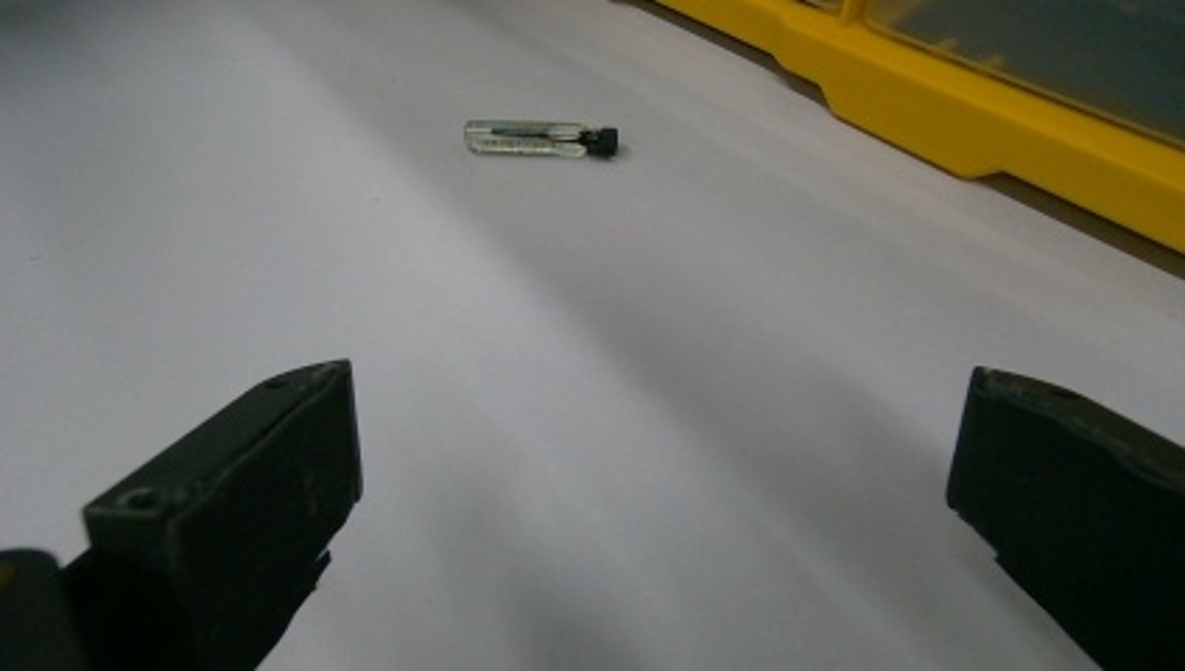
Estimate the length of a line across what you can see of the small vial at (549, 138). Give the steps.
Physical span ≈ 5.3 cm
Endpoints: (465, 138), (616, 138)
Span in the image = 616 − 465 = 151 px
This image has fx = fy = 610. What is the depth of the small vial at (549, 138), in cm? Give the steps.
Distance from the camera = focal length × physical span / span in the image = 610 × 5.3 / 151 = 21.4 cm
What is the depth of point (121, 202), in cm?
21.0
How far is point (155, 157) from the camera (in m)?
0.23
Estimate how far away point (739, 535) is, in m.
0.13
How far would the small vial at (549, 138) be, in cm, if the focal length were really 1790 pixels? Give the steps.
Distance from the camera = focal length × physical span / span in the image = 1790 × 5.3 / 151 = 62.8 cm
